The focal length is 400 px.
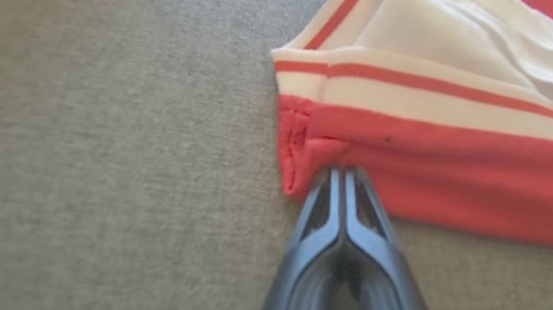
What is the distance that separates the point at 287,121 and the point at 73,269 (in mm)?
58

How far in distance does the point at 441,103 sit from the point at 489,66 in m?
0.02

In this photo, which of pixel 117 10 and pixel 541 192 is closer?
pixel 541 192

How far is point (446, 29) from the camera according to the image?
10.4cm

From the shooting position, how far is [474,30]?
108mm

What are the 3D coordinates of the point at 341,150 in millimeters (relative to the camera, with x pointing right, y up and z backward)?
(16, 1, -100)

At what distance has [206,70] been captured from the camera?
0.406 feet

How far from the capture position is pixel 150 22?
131 millimetres

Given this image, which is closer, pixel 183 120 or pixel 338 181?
pixel 338 181

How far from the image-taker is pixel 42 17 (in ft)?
0.41

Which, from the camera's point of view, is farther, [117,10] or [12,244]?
[117,10]

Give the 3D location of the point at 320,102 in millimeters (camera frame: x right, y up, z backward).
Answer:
(12, 14, -108)

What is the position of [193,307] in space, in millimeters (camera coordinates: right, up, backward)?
(-17, -32, -92)

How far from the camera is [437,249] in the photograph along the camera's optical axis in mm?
103

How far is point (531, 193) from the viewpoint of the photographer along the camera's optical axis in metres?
0.10

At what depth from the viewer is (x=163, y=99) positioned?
11.7 cm

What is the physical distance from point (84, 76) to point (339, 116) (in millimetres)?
72

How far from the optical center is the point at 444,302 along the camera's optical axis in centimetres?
9.7

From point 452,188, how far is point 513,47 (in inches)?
2.03

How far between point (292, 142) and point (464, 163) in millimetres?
45

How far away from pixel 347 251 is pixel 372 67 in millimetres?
49
